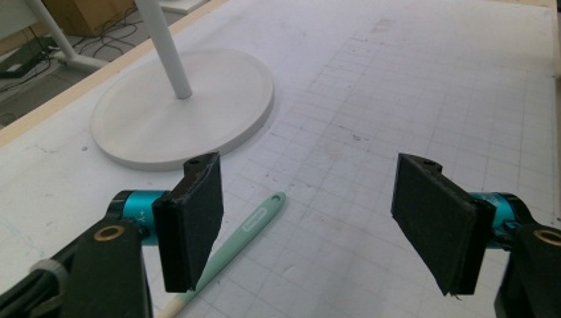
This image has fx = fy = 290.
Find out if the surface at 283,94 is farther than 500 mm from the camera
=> No
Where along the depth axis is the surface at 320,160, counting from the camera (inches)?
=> 10.4 in
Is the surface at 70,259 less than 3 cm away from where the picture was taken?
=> No
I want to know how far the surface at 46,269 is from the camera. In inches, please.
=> 2.4 in
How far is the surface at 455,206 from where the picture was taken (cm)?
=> 7.4 cm
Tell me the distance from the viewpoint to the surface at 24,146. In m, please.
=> 0.312 m
